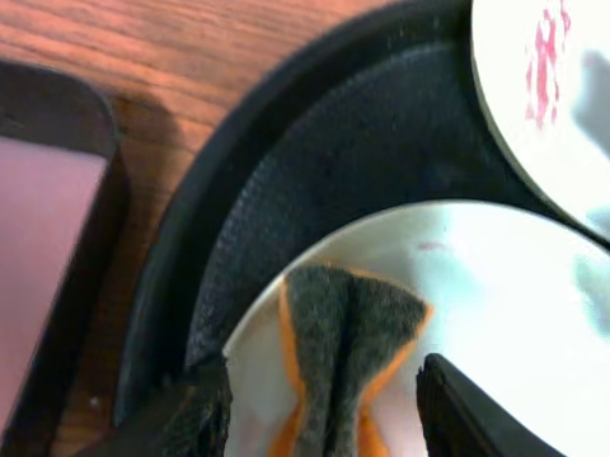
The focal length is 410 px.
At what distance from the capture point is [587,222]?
0.167 metres

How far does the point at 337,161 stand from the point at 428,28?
0.262 ft

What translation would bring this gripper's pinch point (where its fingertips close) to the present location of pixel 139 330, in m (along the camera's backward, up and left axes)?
(-0.032, 0.003, 0.054)

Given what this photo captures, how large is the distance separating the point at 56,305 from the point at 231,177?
71 millimetres

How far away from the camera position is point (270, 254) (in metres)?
0.154

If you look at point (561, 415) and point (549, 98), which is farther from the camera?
point (549, 98)

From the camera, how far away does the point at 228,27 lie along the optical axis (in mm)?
192

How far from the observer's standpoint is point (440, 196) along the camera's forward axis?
0.558 feet

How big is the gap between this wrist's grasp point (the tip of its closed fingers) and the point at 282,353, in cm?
4.4

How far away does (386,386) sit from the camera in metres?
0.141

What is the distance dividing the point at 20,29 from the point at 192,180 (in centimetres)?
11.2

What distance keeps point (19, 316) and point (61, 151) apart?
0.200 ft

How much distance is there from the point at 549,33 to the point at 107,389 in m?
0.232

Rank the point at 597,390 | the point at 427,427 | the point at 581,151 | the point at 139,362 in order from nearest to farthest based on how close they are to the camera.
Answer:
the point at 427,427
the point at 139,362
the point at 597,390
the point at 581,151

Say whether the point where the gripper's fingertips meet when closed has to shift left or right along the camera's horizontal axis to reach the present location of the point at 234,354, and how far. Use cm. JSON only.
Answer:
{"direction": "left", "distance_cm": 2.7}

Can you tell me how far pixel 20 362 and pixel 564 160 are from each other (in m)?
0.222

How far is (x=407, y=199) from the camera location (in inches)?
6.61

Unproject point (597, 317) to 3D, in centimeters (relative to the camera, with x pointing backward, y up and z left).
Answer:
(-15.4, -3.5, -11.4)

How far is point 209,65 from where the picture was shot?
0.184 m

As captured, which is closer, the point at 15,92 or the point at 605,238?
the point at 15,92

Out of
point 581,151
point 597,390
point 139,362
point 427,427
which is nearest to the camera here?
point 427,427

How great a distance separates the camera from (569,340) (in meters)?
0.153

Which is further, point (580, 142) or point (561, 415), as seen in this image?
point (580, 142)

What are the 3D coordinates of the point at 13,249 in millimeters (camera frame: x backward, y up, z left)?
(-145, -7, 99)

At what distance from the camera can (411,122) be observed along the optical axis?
7.09 inches

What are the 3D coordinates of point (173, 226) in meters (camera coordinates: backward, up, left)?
(-0.138, 0.001, 0.043)

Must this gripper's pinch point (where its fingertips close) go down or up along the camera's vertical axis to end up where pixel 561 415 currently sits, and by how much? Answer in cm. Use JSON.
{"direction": "down", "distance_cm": 3.5}
